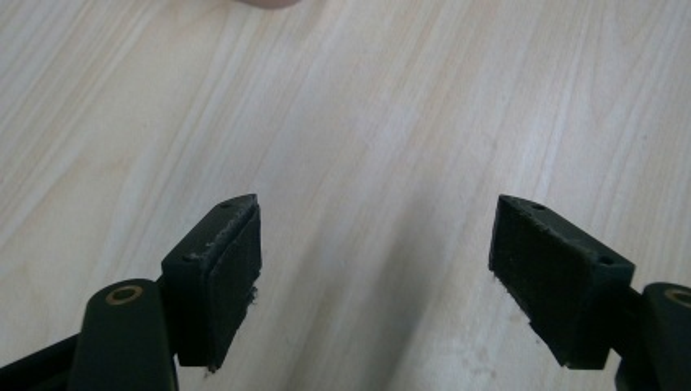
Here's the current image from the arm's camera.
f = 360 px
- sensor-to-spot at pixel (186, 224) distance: 5 inches
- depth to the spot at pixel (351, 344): 5 inches
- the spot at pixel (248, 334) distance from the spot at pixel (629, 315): 4 inches
